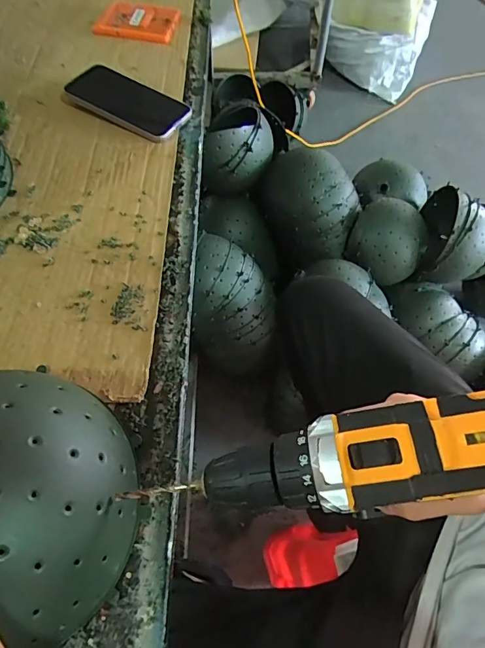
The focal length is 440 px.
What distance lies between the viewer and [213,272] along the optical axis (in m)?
0.90

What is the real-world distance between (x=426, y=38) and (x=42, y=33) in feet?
6.50

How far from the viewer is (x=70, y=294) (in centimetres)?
44.6

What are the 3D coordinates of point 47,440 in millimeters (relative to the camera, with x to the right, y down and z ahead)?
(-128, 76, 287)

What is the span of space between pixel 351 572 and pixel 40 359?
1.181 ft

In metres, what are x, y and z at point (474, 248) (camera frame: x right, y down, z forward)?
(0.513, -0.167, 0.967)

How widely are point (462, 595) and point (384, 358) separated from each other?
0.793 ft

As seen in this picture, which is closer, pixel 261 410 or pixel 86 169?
pixel 86 169

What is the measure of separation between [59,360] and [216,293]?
1.707ft

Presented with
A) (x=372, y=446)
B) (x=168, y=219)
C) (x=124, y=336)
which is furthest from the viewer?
(x=168, y=219)

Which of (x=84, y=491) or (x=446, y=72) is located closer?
(x=84, y=491)

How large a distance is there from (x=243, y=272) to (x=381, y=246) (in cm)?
32.4

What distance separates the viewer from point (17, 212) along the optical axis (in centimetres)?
50.6

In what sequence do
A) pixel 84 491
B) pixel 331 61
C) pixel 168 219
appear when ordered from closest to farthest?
pixel 84 491, pixel 168 219, pixel 331 61

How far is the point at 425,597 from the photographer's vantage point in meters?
0.40

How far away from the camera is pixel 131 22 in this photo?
2.407 ft

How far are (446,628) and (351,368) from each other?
26.2cm

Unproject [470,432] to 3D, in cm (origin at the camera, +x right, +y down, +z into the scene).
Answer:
(12.1, 5.8, 23.3)

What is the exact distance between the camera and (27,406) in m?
0.30

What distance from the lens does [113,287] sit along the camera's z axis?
0.45 meters

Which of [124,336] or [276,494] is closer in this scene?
[276,494]

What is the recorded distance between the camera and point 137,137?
57.8 centimetres

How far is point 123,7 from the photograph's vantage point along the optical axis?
0.74m
